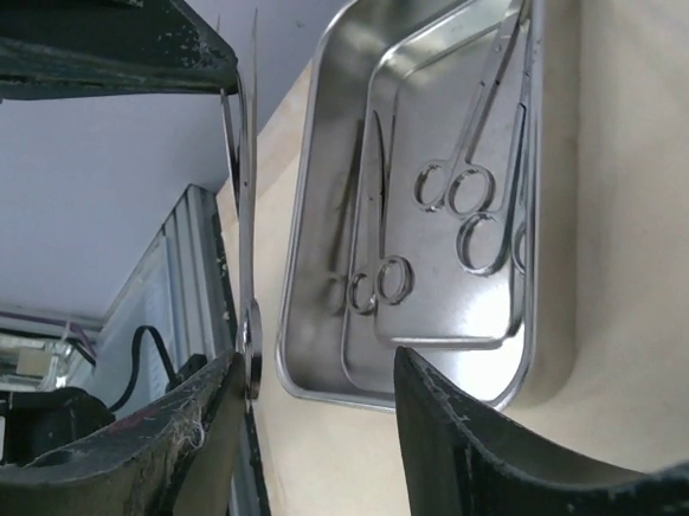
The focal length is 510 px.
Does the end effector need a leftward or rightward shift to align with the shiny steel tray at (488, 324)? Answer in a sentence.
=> Measured against the claw, the shiny steel tray at (488, 324) lies right.
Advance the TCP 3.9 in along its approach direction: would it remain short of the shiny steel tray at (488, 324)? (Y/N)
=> N
